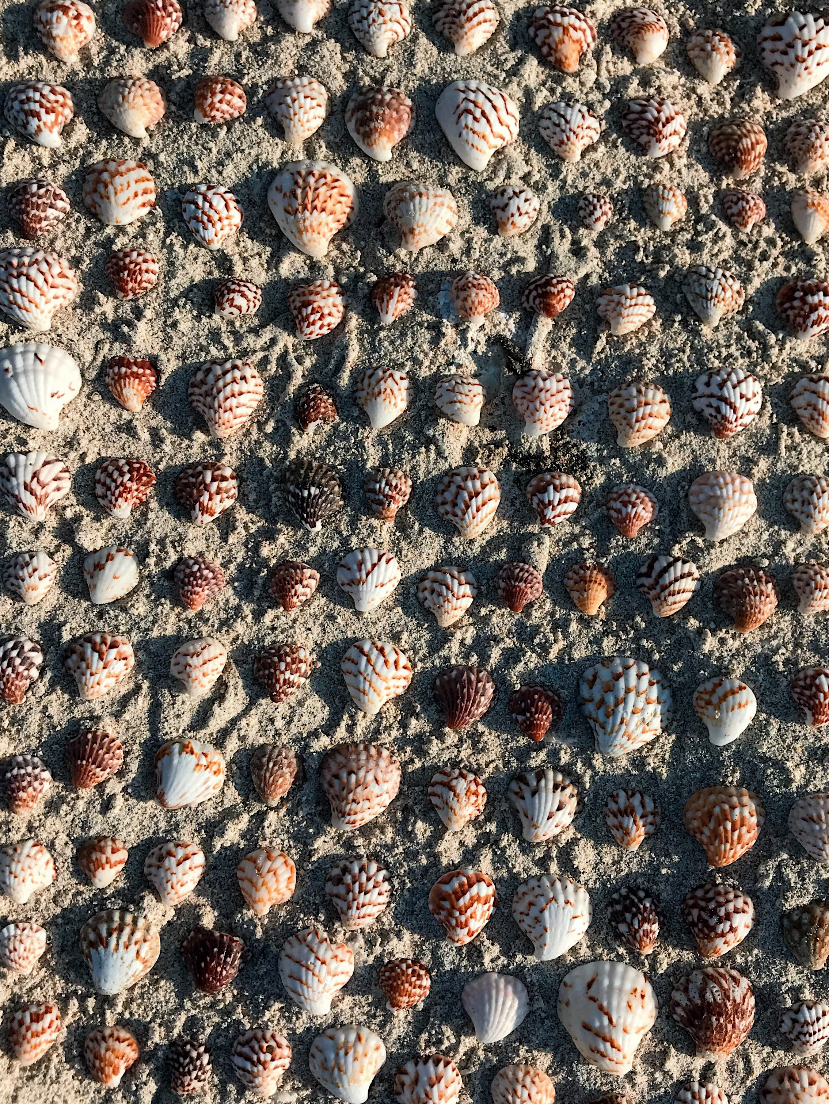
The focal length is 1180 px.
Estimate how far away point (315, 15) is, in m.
0.335
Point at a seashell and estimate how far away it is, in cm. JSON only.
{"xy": [607, 1012], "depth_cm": 32.4}
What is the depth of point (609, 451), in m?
0.338
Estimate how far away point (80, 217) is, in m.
0.334
